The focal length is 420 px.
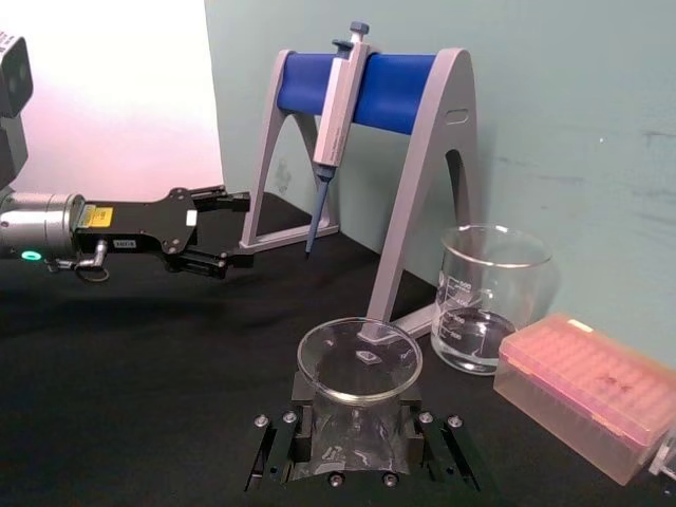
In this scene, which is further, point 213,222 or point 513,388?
point 213,222

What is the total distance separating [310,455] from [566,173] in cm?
33.8

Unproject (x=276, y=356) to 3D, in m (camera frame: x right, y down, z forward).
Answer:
(-0.057, 0.099, 0.399)

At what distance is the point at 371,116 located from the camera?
402 mm

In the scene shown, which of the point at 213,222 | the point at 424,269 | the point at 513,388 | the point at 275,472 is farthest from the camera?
the point at 213,222

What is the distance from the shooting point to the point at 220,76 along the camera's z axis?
960 millimetres

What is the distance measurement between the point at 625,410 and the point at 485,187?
0.240m

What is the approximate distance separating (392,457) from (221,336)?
313 millimetres

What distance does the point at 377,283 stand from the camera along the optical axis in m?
0.391

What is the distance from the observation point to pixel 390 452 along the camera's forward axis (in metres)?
0.142

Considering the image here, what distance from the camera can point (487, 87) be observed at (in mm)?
408

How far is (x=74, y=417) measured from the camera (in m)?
0.325

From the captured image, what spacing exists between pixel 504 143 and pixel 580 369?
21.9 centimetres

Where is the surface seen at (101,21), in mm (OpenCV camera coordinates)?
(-480, -477, 846)

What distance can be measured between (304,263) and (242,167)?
0.487 metres

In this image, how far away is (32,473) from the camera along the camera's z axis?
28.2 cm

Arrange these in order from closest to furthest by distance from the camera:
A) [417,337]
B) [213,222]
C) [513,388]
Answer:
1. [513,388]
2. [417,337]
3. [213,222]

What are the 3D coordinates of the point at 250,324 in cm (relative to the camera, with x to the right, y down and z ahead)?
(-9.0, 7.6, 44.2)

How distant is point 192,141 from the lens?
3.376 ft

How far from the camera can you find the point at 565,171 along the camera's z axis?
1.193 ft

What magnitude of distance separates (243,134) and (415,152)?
0.666m

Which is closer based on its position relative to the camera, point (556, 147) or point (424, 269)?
point (556, 147)
